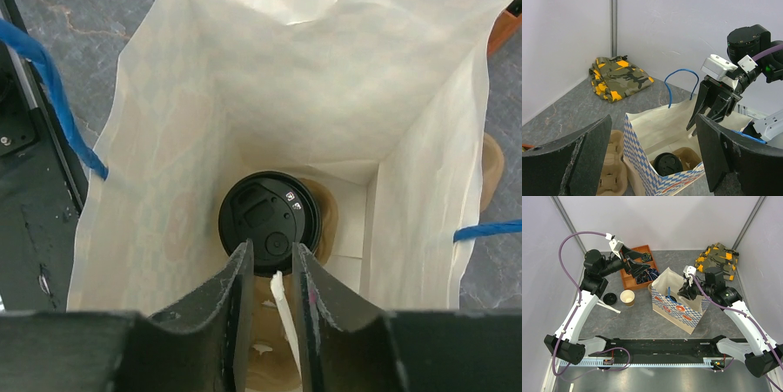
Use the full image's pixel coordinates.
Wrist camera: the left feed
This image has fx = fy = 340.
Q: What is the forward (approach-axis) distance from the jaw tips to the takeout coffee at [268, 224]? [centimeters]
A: 9
